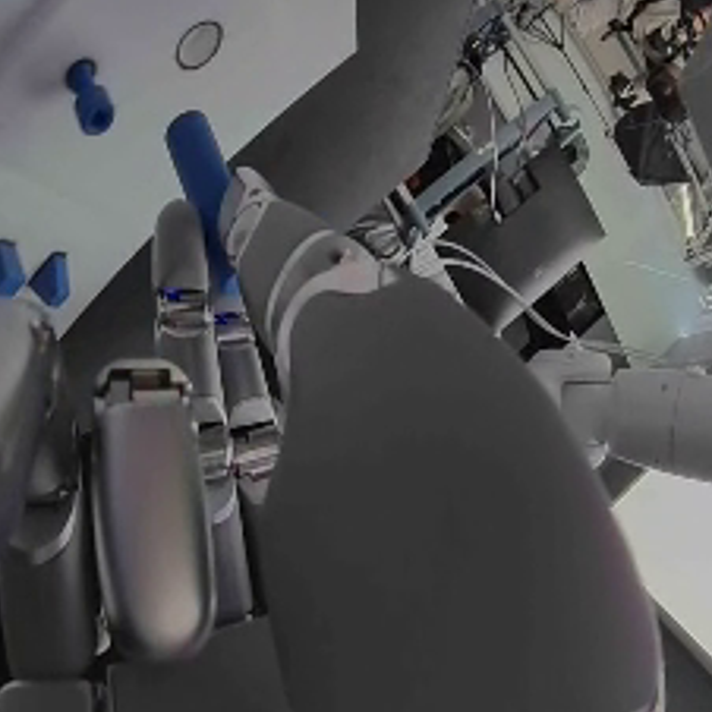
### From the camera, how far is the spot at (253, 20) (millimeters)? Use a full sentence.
From where the picture was taken, the spot at (253, 20) is about 162mm away.

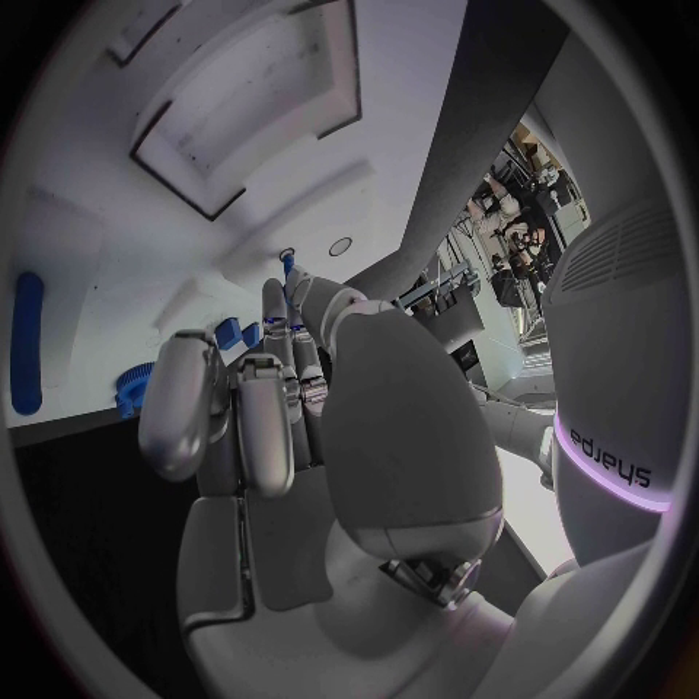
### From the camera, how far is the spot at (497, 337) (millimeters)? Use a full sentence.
From where the picture was taken, the spot at (497, 337) is about 2560mm away.

